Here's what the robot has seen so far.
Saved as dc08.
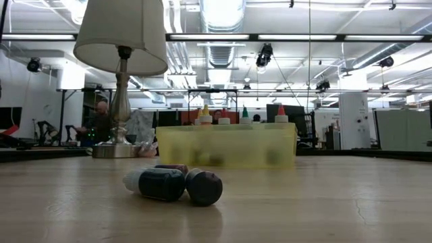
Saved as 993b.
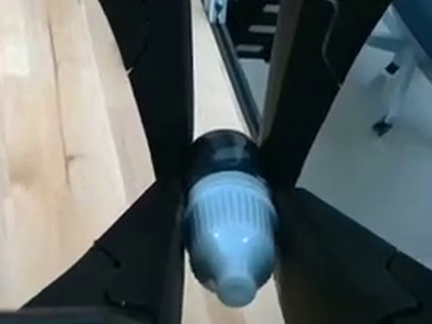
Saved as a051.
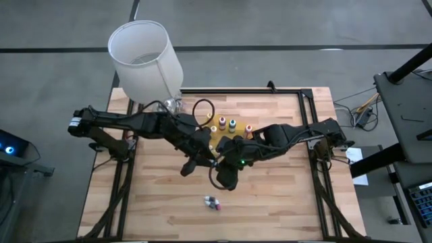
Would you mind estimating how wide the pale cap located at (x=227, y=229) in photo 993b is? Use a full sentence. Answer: The width of the pale cap located at (x=227, y=229) in photo 993b is 14 millimeters.
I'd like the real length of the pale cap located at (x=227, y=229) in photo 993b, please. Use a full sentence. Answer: The physical length of the pale cap located at (x=227, y=229) in photo 993b comes to roughly 23 millimeters.
